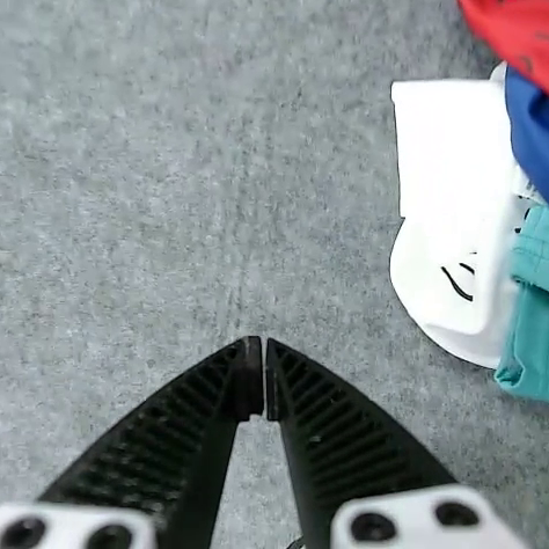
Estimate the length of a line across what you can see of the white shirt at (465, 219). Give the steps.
True size ≈ 13.5 cm
Edges: (464, 359), (467, 80)
Apparent size = sqrt((467 - 464)^2 + (359 - 80)^2) = 279 px
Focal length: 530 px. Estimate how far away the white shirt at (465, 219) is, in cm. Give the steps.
Depth = focal length * true size / apparent size = 530 * 13.5 / 279 = 25.6 cm
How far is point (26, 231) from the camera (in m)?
0.303
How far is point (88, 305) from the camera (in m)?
0.292
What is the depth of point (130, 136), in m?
0.297
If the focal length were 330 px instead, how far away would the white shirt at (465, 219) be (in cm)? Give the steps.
Depth = focal length * true size / apparent size = 330 * 13.5 / 279 = 16.0 cm
